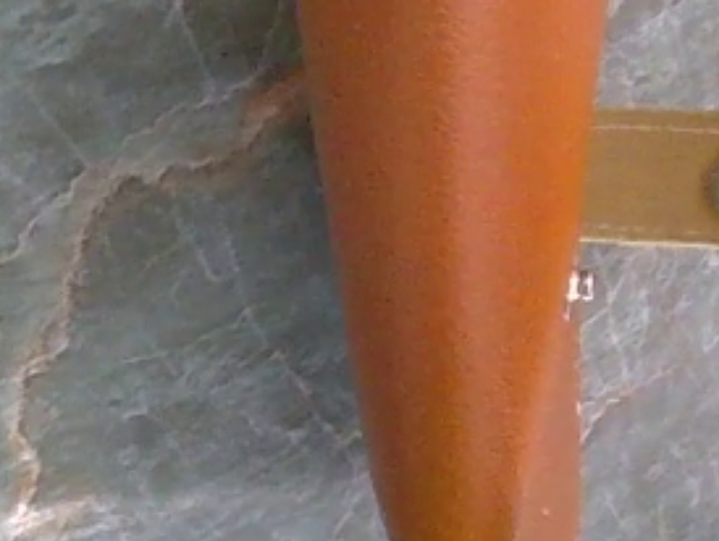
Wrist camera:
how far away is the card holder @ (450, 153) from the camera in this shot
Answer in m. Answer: Measured from the camera, the card holder @ (450, 153) is 0.071 meters away.
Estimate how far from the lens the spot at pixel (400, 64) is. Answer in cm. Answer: The depth of the spot at pixel (400, 64) is 7.0 centimeters.
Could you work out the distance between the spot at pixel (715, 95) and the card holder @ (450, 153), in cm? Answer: As the crow flies, the spot at pixel (715, 95) to the card holder @ (450, 153) is 14.5 centimeters.
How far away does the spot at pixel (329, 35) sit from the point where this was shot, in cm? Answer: Relative to the camera, the spot at pixel (329, 35) sits at a depth of 7.3 centimeters.
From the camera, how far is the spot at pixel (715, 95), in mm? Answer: Measured from the camera, the spot at pixel (715, 95) is 198 millimeters away.
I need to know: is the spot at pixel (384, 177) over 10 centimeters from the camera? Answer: No.
